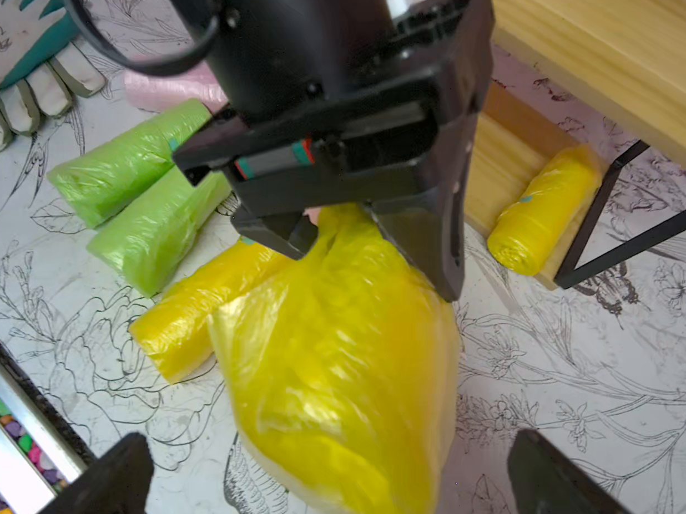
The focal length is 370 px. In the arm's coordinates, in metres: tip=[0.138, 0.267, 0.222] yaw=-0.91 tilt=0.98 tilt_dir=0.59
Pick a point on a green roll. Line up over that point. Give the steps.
Green roll: pixel (111, 174)
Going straight down, the gripper lands at: (331, 454)
Error right in the image: about -0.167 m
Error up in the image: about 0.194 m
Image right, in the arm's axes = (cos(yaw), sin(yaw)) = (cos(-0.91), sin(-0.91)) = (0.614, -0.790)
Image up, in the arm's axes = (-sin(yaw), cos(yaw)) = (0.790, 0.614)
Move = error right * image right + error up * image up = -0.167 * (0.614, -0.790) + 0.194 * (0.790, 0.614) = (0.051, 0.251) m
Target = tip + move = (0.138, 0.267) + (0.051, 0.251) = (0.189, 0.518) m
Distance to move = sqrt(0.051^2 + 0.251^2) = 0.256 m
Lined up to begin with (within 0.02 m)? 0.256 >= 0.02, so no
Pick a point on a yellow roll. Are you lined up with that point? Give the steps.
Yellow roll: pixel (533, 223)
Going straight down, the gripper lands at: (331, 454)
Error right in the image: about 0.207 m
Error up in the image: about 0.185 m
Image right, in the arm's axes = (cos(yaw), sin(yaw)) = (cos(-0.91), sin(-0.91)) = (0.614, -0.790)
Image up, in the arm's axes = (-sin(yaw), cos(yaw)) = (0.790, 0.614)
Move = error right * image right + error up * image up = 0.207 * (0.614, -0.790) + 0.185 * (0.790, 0.614) = (0.273, -0.050) m
Target = tip + move = (0.138, 0.267) + (0.273, -0.050) = (0.411, 0.217) m
Distance to move = sqrt(0.273^2 + (-0.050)^2) = 0.278 m
Lined up (within 0.02 m)? 0.278 >= 0.02, so no
